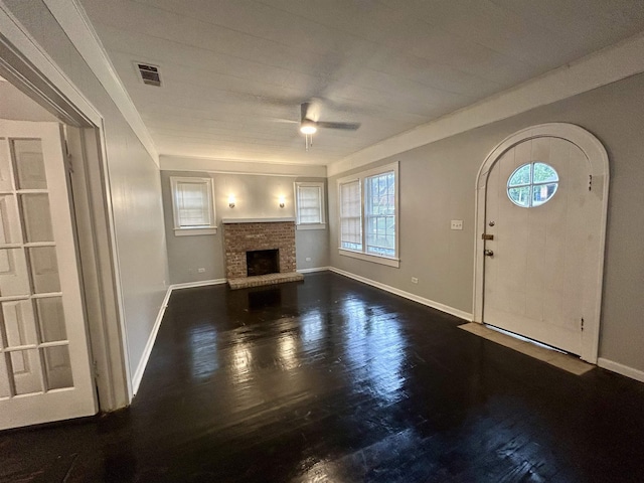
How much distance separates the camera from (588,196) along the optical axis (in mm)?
2336

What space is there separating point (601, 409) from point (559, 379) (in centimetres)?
34

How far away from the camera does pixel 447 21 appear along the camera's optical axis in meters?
1.75

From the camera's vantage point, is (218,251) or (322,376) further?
(218,251)

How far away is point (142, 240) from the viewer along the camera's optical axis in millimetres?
2926

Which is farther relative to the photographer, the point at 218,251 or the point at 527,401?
the point at 218,251

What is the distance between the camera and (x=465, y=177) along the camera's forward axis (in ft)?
11.0

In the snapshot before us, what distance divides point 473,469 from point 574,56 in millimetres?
3085

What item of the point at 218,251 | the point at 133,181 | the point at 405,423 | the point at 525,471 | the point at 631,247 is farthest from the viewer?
the point at 218,251

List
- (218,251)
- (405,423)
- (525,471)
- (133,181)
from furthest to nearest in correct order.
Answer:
(218,251)
(133,181)
(405,423)
(525,471)

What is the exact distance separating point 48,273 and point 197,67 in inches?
72.9

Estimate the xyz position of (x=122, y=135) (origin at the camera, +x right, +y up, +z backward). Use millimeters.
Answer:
(-1801, 957, -2434)

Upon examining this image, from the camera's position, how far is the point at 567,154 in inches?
96.3

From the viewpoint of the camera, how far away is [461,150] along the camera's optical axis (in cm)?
338

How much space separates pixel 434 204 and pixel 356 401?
9.32 ft

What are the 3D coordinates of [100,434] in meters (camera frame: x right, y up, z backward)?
(-1.42, -1.23, -1.72)

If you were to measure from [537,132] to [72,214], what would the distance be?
12.8ft

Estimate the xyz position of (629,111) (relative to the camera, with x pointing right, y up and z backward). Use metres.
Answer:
(2.36, 1.00, -2.07)

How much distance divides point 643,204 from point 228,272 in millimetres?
5803

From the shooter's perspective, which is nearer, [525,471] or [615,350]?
[525,471]

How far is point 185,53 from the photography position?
201cm

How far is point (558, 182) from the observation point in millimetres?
2523

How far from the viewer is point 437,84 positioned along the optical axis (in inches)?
103
